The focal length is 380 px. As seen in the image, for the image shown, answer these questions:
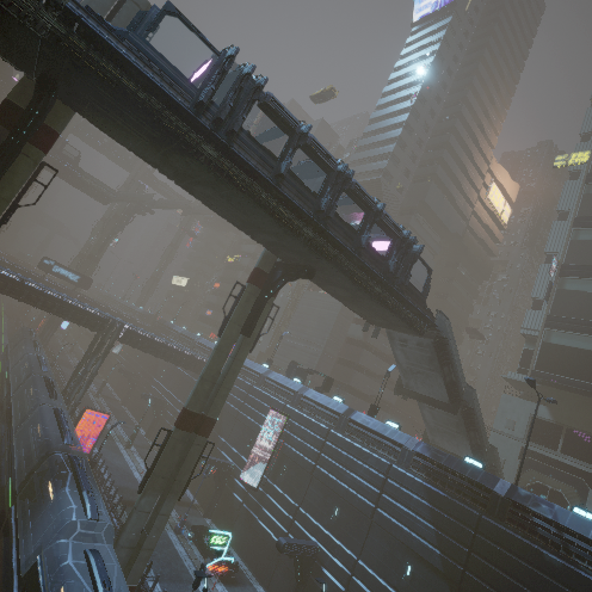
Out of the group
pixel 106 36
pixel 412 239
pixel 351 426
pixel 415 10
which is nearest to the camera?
pixel 106 36

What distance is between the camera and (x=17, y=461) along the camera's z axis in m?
24.9

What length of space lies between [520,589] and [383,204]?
64.9 ft

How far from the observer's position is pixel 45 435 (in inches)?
1025

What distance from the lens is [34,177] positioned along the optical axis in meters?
16.1

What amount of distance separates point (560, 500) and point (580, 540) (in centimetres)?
1994

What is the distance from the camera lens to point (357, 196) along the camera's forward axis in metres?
19.3

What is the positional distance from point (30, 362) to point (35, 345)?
4.89 meters

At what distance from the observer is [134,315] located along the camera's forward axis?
77588mm

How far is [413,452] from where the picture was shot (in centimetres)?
2599

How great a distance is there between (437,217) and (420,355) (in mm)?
36262

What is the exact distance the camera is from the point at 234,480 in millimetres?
35797

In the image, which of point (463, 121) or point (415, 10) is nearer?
point (463, 121)

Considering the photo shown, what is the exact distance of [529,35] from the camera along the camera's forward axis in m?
69.8

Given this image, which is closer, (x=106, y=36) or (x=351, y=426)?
(x=106, y=36)

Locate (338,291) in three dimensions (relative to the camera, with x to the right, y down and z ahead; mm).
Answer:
(2684, -342, 24275)

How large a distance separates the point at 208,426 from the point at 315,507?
12.3 metres

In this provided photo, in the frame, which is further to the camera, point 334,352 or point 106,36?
point 334,352

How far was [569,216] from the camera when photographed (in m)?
45.2

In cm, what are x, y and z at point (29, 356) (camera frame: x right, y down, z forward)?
(-2882, 637, 4152)

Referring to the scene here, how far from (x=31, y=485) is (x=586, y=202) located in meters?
55.2

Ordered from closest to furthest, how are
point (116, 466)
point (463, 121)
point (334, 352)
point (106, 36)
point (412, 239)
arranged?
point (106, 36) < point (412, 239) < point (116, 466) < point (334, 352) < point (463, 121)

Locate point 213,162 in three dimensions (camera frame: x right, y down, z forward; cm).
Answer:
(-335, -542, 1512)
